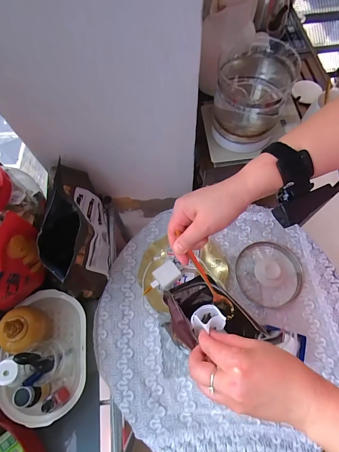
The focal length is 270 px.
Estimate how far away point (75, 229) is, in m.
0.553
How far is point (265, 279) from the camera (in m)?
0.588
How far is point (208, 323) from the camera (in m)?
0.325
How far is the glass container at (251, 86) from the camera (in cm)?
58.3
